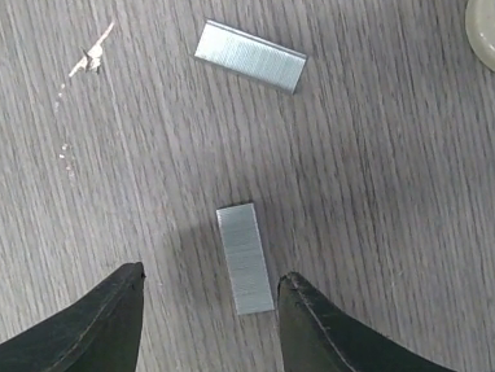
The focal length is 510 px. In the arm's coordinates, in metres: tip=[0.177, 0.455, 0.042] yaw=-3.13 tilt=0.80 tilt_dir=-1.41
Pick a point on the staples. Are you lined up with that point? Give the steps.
Staples: at (245, 258)
Spot straight below the gripper: (220, 263)
Offset right in the picture: about 0.009 m
Offset up in the picture: about 0.003 m
Picture right, in the arm's axes = (cos(yaw), sin(yaw)) = (cos(-3.13), sin(-3.13)) = (-1.000, -0.012)
Picture up, in the arm's axes = (-sin(yaw), cos(yaw)) = (0.012, -1.000)
Move = offset right * picture right + offset up * picture up = 0.009 * (-1.000, -0.012) + 0.003 * (0.012, -1.000) = (-0.009, -0.003) m
New position = tip + move = (0.177, 0.455) + (-0.009, -0.003) = (0.168, 0.452) m
Distance to move = sqrt((-0.009)^2 + (-0.003)^2) = 0.009 m
Lined up (within 0.02 m)? 0.009 < 0.02, so yes
